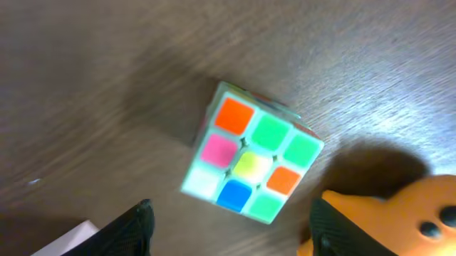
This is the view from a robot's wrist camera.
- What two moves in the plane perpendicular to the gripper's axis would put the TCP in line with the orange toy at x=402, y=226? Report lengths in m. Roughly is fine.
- right 0.12 m, down 0.05 m
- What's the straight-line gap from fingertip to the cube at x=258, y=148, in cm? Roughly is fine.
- roughly 4 cm
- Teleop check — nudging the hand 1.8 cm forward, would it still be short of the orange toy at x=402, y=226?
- yes
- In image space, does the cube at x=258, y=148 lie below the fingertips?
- no
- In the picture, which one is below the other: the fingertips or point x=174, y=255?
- point x=174, y=255
